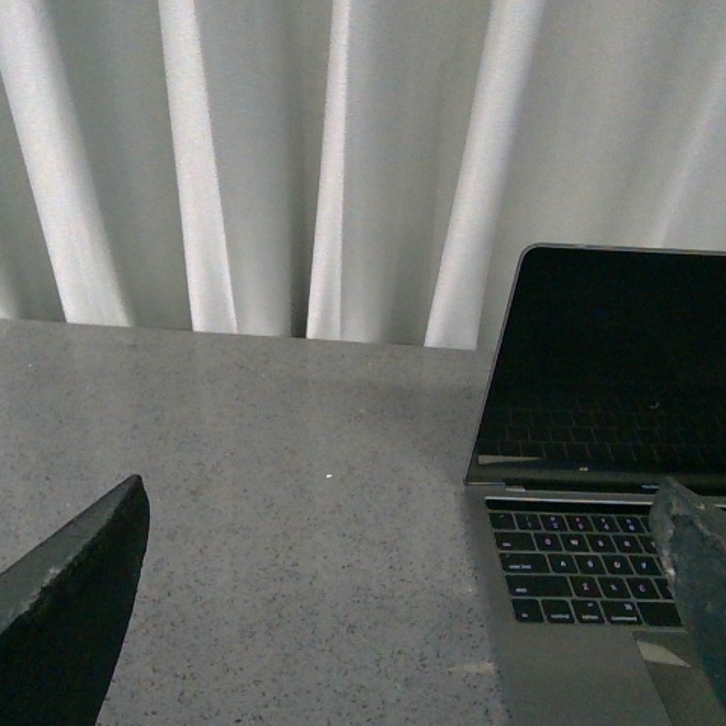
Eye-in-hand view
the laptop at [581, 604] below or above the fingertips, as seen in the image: below
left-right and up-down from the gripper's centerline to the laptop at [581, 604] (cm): 14.5 to the right, 24.7 down
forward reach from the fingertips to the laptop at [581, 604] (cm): 17.8
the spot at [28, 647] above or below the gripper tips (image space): below
